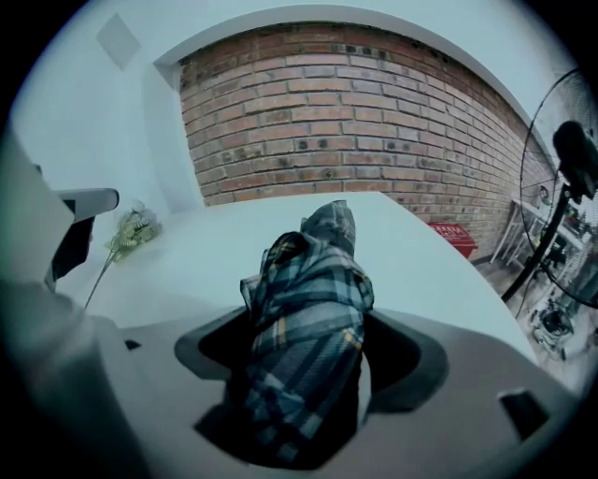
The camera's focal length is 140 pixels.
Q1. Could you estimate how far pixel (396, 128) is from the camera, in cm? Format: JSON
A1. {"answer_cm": 43.5}

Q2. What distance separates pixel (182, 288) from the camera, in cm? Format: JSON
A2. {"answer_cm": 14.2}

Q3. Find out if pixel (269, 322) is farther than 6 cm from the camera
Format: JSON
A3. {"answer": true}

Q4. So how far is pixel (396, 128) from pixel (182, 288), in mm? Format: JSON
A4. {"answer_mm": 809}

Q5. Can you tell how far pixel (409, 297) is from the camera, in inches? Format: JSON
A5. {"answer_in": 4.3}

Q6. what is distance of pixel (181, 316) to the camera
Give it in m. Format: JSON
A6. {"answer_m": 0.109}

